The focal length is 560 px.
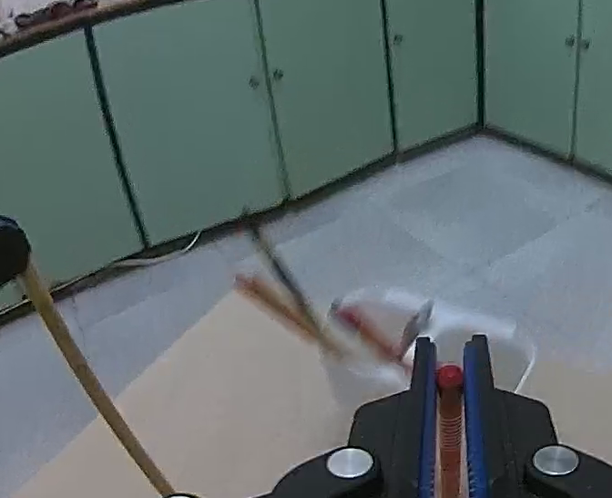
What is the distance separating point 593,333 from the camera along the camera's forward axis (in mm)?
1135

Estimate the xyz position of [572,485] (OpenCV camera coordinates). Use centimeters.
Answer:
(3.6, 3.5, 6.9)

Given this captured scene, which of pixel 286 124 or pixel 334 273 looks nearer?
pixel 334 273

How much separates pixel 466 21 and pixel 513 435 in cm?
204.4

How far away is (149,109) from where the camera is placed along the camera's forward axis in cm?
149.5

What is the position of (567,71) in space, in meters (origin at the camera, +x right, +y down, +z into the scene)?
(0.833, -0.579, 1.606)

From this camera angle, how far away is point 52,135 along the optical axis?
1406mm

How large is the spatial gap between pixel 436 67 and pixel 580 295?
40.31 inches

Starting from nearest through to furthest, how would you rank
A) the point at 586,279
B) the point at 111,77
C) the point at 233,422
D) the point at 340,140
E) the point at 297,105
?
the point at 233,422
the point at 586,279
the point at 111,77
the point at 297,105
the point at 340,140

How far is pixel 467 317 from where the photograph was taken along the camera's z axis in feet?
1.27

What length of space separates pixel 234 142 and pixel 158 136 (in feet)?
0.77

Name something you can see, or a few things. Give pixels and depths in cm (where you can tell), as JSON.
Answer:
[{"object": "beige table", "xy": [229, 436], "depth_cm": 48.6}, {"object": "white plastic holder cups", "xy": [356, 372], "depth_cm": 36.9}, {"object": "red-ended wooden chopstick", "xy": [448, 464]}]

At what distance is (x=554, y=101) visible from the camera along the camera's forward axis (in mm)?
1714

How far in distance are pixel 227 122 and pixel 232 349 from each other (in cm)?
112.6

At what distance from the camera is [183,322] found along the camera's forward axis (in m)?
1.45

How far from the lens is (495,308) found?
4.194 feet

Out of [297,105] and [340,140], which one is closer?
[297,105]

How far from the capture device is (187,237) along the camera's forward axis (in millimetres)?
1770
